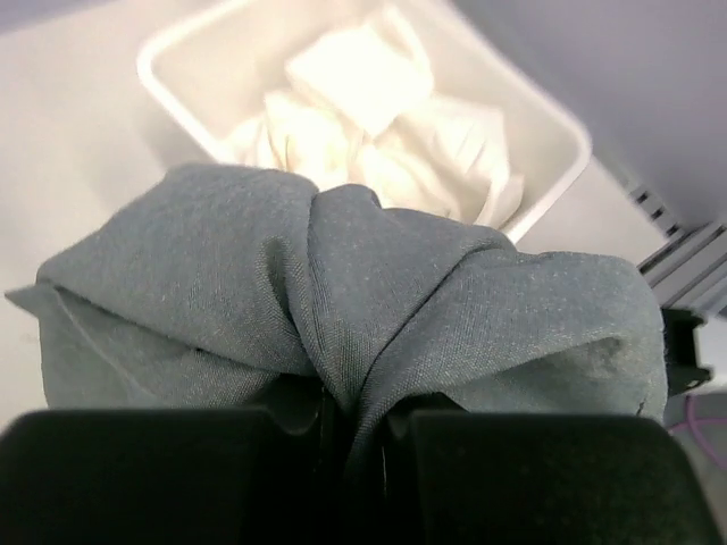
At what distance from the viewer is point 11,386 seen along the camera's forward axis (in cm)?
42.4

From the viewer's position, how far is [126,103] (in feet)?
1.823

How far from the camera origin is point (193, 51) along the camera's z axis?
418mm

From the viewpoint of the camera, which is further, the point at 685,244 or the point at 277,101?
the point at 685,244

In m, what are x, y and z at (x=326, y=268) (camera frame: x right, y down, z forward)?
(-0.009, -0.002, 0.105)

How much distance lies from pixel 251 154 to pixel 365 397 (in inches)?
15.67

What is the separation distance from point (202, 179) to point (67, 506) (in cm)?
12.0

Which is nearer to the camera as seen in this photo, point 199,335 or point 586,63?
point 199,335

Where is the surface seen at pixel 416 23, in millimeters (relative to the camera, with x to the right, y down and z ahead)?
(53, -263, 456)

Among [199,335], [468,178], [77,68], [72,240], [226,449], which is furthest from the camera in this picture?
[77,68]

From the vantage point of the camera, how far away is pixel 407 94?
0.461 meters

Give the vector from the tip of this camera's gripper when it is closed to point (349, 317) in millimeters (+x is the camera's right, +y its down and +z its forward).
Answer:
(-2, -11, -55)

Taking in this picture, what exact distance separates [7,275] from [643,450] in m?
0.585

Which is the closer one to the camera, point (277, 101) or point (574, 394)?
point (574, 394)

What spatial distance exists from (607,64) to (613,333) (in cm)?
67.2

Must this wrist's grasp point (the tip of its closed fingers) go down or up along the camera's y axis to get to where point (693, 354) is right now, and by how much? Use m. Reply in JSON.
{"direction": "down", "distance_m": 0.045}

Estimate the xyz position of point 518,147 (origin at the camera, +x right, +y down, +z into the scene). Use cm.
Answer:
(15.6, -13.2, 44.9)

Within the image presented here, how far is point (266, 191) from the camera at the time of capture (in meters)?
0.126

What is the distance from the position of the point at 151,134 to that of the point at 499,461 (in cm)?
61.1

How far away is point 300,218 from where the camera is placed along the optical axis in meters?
0.114

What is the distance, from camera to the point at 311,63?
1.421 ft

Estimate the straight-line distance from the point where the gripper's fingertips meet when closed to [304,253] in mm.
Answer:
52

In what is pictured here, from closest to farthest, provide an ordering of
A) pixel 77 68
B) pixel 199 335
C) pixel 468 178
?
pixel 199 335 < pixel 468 178 < pixel 77 68

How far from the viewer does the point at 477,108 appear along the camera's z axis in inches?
17.68

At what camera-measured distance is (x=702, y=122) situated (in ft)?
1.823

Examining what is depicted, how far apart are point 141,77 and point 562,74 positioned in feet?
1.972

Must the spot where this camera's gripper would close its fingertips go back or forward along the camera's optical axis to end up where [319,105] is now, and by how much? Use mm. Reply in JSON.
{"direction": "forward", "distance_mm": 277}
